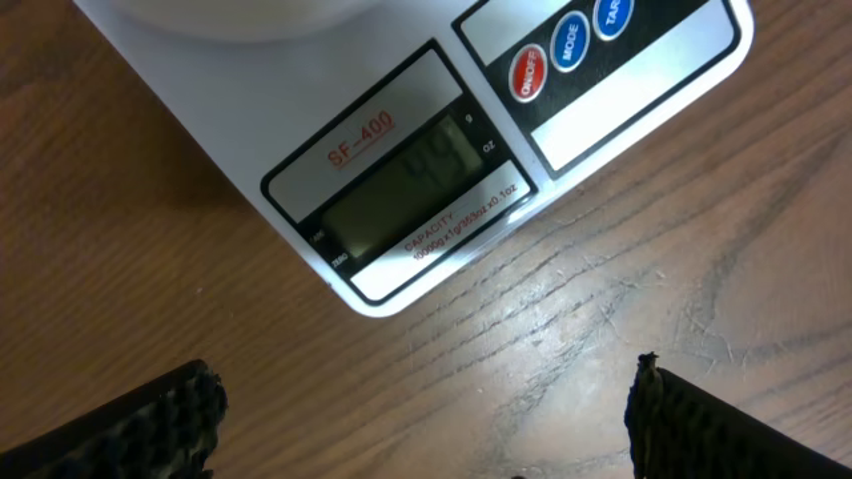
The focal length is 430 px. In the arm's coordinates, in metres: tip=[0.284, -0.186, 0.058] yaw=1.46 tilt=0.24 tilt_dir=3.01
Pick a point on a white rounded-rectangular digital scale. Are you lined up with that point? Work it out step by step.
White rounded-rectangular digital scale: pixel (401, 128)
Going straight down, the gripper lands at: (424, 303)
Gap right in the image ~ -0.008 m
Gap up in the image ~ 0.059 m
Image right, in the arm's axes = (cos(yaw), sin(yaw)) = (cos(1.46), sin(1.46)) = (0.111, 0.994)
Image up, in the arm's axes = (-sin(yaw), cos(yaw)) = (-0.994, 0.111)
Move = gap right * image right + gap up * image up = -0.008 * (0.111, 0.994) + 0.059 * (-0.994, 0.111) = (-0.060, -0.001) m
Target = tip + move = (0.284, -0.186) + (-0.060, -0.001) = (0.224, -0.187) m
Distance to move = sqrt((-0.060)**2 + (-0.001)**2) = 0.060 m
Lined up (within 0.02 m)? 0.060 >= 0.02, so no
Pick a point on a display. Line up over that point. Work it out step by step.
Display: pixel (416, 184)
Going straight down, the gripper lands at: (424, 303)
Gap right in the image ~ -0.003 m
Gap up in the image ~ 0.041 m
Image right, in the arm's axes = (cos(yaw), sin(yaw)) = (cos(1.46), sin(1.46)) = (0.111, 0.994)
Image up, in the arm's axes = (-sin(yaw), cos(yaw)) = (-0.994, 0.111)
Move = gap right * image right + gap up * image up = -0.003 * (0.111, 0.994) + 0.041 * (-0.994, 0.111) = (-0.041, 0.002) m
Target = tip + move = (0.284, -0.186) + (-0.041, 0.002) = (0.243, -0.184) m
Distance to move = sqrt((-0.041)**2 + 0.002**2) = 0.041 m
Lined up already (within 0.02 m)? 0.041 >= 0.02, so no
